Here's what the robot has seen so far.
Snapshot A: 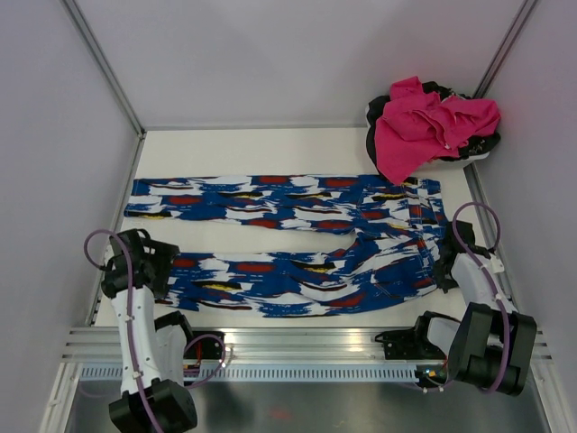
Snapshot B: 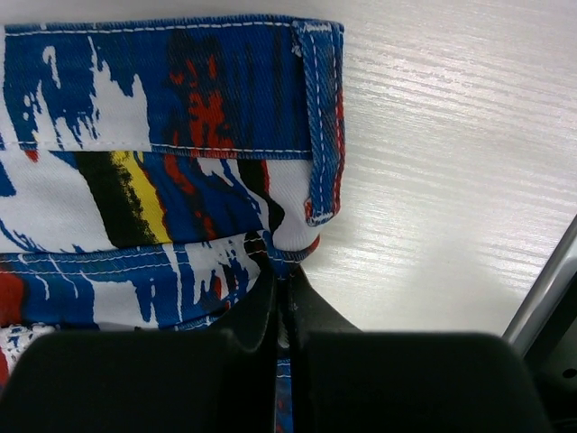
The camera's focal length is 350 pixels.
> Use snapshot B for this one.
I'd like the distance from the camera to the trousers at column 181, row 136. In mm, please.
119 mm
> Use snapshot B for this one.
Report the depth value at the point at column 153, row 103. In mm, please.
116 mm
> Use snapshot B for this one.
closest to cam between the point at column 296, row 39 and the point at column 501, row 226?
The point at column 296, row 39
